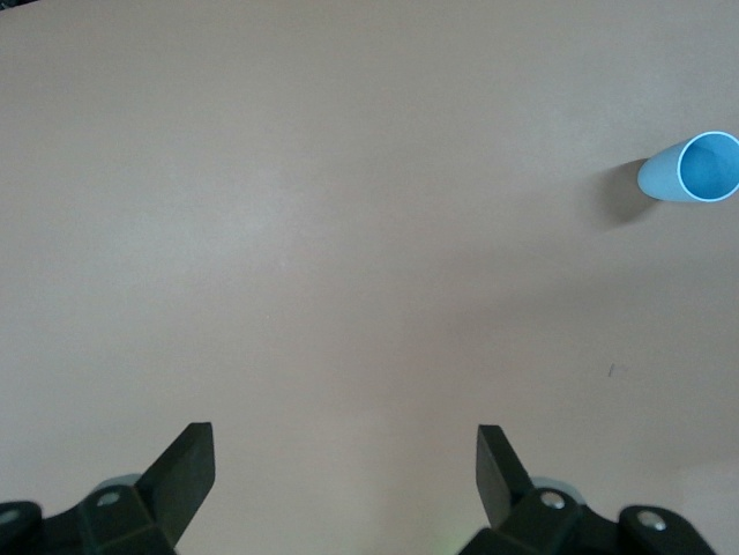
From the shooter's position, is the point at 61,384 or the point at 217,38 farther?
the point at 61,384

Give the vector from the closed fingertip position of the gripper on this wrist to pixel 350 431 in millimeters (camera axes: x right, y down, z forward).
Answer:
(-23, 157, 493)

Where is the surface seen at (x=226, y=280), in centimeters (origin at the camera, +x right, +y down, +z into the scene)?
(-20.7, -0.3, 63.3)

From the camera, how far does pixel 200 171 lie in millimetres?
615

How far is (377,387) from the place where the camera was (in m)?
0.65

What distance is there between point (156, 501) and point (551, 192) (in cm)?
60.4

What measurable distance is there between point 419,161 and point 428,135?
3.6 centimetres

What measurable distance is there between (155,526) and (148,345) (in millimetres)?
628

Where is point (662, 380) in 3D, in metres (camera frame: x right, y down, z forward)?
(0.415, 0.141, 0.637)

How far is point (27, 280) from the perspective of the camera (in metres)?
0.64

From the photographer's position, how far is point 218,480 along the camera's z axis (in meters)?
0.67

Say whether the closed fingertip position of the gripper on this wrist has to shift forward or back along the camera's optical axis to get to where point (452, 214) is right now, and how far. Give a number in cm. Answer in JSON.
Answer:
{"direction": "forward", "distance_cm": 45.1}

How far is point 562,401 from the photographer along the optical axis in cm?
64.4

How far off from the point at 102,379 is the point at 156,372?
3.28 inches

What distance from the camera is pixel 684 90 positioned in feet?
1.92

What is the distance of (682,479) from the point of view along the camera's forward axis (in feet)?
2.15

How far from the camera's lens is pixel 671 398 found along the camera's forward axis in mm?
640

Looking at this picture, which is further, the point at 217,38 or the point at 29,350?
the point at 29,350

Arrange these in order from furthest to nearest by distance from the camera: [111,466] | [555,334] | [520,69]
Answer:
[111,466] → [555,334] → [520,69]

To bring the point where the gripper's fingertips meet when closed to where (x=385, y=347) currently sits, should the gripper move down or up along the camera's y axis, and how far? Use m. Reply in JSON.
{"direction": "down", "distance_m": 0.030}

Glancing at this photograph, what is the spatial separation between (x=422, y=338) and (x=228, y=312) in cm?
27.9

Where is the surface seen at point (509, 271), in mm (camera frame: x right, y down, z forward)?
(190, -16, 623)

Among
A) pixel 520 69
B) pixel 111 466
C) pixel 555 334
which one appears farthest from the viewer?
pixel 111 466

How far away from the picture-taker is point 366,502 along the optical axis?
67.0 cm

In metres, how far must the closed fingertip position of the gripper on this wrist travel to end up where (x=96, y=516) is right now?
0.08

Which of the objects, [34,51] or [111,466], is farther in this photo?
[111,466]

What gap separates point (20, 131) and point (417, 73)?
1.810 ft
